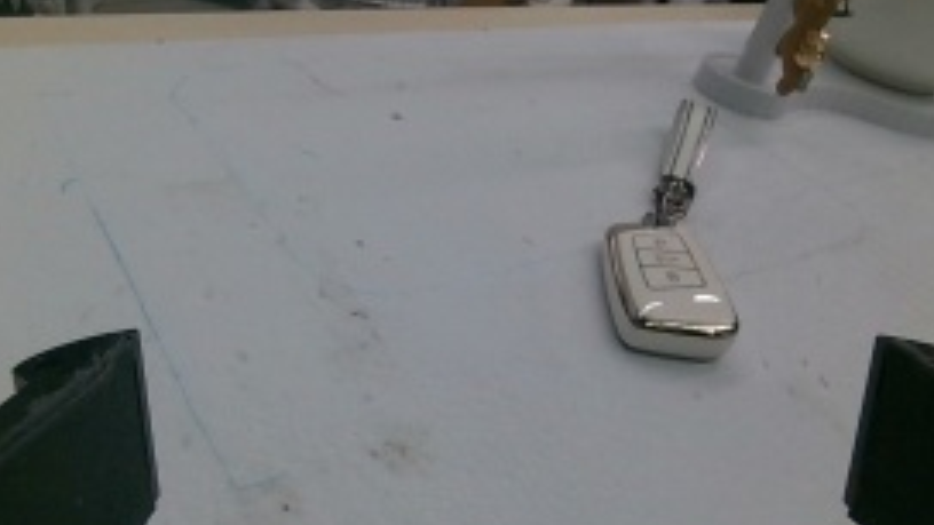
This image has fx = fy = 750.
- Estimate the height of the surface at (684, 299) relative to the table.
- 16 millimetres
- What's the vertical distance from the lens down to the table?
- 157 millimetres
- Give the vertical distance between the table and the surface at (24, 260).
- 0 millimetres
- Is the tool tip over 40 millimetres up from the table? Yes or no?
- yes
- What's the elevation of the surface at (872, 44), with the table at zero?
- 39 millimetres
